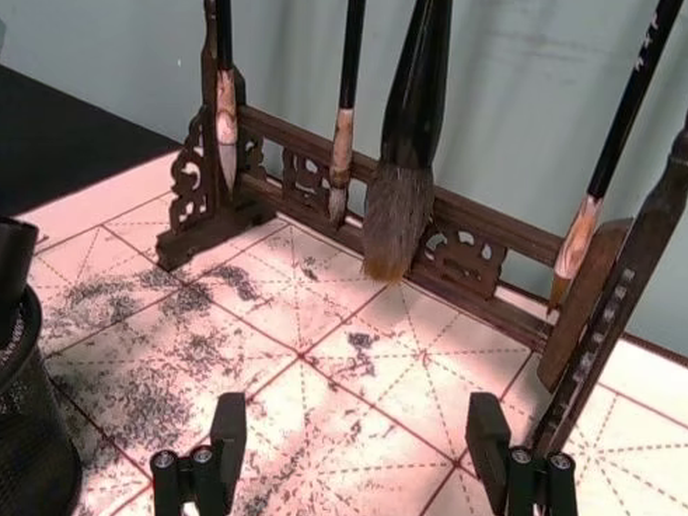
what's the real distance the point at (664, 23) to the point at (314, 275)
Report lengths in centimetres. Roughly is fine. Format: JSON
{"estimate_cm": 25}
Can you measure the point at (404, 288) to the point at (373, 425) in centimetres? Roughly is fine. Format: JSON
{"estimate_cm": 11}
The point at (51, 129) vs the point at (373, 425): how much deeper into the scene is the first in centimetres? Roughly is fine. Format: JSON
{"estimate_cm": 24}
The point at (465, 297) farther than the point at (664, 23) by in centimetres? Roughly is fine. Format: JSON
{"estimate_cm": 11}
